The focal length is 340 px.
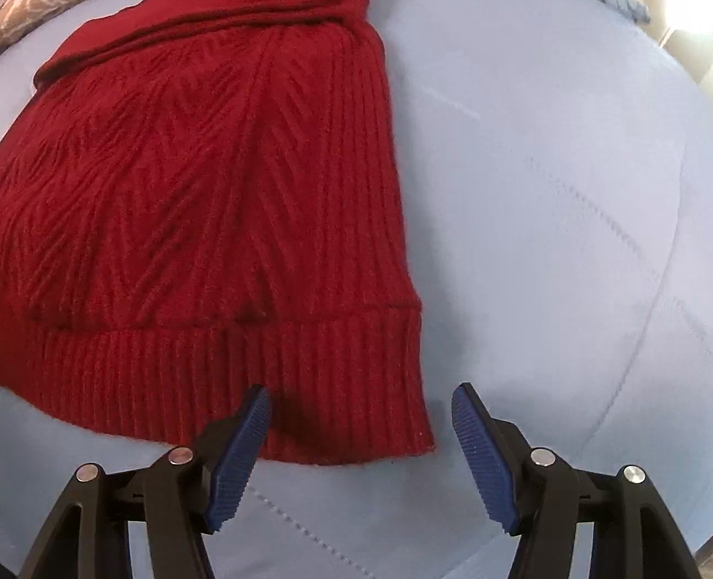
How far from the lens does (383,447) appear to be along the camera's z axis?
4.55 inches

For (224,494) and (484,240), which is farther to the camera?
(484,240)

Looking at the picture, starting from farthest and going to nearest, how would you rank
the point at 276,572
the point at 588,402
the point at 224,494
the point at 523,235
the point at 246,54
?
the point at 246,54 > the point at 523,235 > the point at 588,402 > the point at 276,572 > the point at 224,494

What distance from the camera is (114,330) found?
123mm

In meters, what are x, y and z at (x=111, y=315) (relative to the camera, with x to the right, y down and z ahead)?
(-0.110, 0.011, 0.125)

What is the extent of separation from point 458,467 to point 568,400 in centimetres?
6.2

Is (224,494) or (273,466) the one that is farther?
(273,466)

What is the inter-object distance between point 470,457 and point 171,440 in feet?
0.37

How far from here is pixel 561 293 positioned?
6.03 inches

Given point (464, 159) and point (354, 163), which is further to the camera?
point (464, 159)

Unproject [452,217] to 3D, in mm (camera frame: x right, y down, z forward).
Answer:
(48, -37, 165)

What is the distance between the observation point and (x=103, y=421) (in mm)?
110

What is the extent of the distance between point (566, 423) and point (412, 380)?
0.08 metres

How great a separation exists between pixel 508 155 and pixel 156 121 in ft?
0.74

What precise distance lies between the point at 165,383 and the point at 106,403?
0.03m

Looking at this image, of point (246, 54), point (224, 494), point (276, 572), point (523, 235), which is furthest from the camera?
point (246, 54)

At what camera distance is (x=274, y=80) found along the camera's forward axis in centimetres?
18.7

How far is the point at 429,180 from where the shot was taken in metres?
0.17

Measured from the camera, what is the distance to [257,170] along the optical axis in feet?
0.51

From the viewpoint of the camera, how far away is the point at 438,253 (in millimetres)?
156

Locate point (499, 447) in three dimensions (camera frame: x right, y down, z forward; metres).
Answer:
(0.037, 0.040, 0.075)

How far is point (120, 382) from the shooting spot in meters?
0.12

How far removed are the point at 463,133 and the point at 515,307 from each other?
0.374 ft
